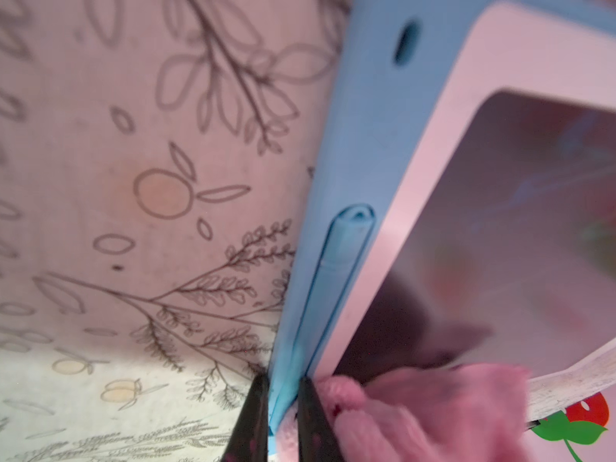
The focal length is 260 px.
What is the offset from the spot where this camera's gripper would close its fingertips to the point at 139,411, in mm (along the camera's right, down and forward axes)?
(-49, 2, -14)

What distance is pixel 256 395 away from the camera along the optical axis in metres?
0.078

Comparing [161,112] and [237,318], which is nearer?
[161,112]

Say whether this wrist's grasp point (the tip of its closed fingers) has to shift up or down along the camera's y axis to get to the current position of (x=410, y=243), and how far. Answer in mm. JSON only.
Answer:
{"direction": "up", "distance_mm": 50}

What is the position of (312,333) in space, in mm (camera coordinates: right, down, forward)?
(1, 28, 74)

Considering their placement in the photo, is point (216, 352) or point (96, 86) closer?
point (96, 86)

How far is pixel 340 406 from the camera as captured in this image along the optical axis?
0.091 metres

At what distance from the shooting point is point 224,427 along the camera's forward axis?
4.36 inches

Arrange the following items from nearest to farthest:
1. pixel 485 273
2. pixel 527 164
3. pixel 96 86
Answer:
pixel 96 86
pixel 527 164
pixel 485 273

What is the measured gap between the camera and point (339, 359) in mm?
88

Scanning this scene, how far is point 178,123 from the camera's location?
36mm

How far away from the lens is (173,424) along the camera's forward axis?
9.2 cm

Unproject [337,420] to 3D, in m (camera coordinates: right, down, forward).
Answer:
(0.009, 0.056, 0.080)

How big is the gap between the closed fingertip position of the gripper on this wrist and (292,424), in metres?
0.022

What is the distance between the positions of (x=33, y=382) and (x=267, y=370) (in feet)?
0.202

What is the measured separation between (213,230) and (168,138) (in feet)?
0.053

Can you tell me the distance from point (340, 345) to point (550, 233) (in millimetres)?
65

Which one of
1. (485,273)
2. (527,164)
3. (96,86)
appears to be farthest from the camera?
(485,273)

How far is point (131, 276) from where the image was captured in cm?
4.9

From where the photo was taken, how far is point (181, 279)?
5.2cm

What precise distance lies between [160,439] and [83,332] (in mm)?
74

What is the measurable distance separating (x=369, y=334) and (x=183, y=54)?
3.24 inches

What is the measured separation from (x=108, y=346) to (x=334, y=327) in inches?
2.26

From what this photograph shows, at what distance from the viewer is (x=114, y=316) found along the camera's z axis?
53 millimetres

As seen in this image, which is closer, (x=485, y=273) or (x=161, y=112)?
(x=161, y=112)

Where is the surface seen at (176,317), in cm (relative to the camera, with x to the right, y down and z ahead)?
(-3.1, 1.9, 5.8)

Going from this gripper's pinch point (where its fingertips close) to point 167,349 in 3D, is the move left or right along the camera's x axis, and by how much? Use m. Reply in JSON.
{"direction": "left", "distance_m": 0.030}
